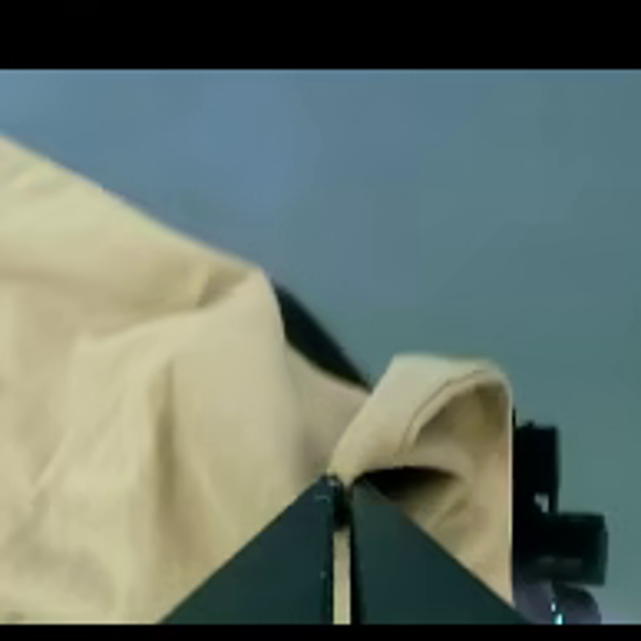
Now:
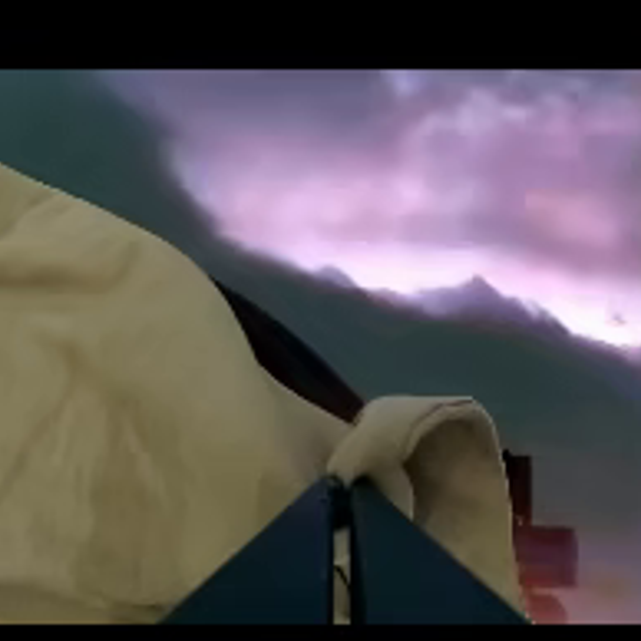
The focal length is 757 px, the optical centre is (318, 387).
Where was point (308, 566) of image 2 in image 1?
on the gripper
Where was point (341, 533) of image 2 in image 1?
on the gripper
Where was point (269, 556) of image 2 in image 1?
on the gripper
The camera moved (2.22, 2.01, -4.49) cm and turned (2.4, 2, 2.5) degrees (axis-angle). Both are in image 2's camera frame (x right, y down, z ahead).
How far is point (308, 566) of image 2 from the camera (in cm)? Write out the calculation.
In image 1: it moves with the camera, so can't triangulate
Estimated depth ≈ 12.0 cm
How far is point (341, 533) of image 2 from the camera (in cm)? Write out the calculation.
In image 1: it moves with the camera, so can't triangulate
Estimated depth ≈ 15.2 cm
